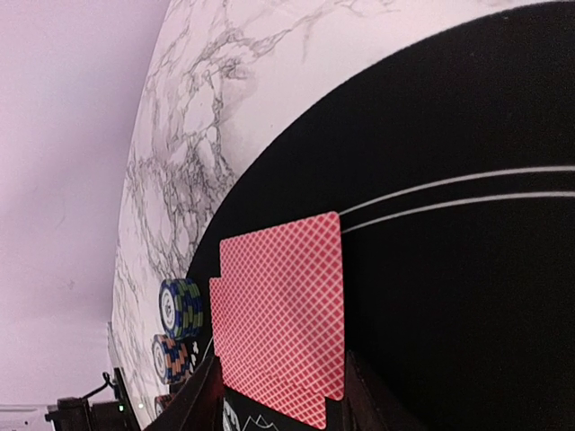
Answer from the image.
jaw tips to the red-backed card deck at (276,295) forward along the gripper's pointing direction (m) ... 0.03
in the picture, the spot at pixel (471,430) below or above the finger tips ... below
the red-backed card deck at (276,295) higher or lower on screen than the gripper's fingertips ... higher
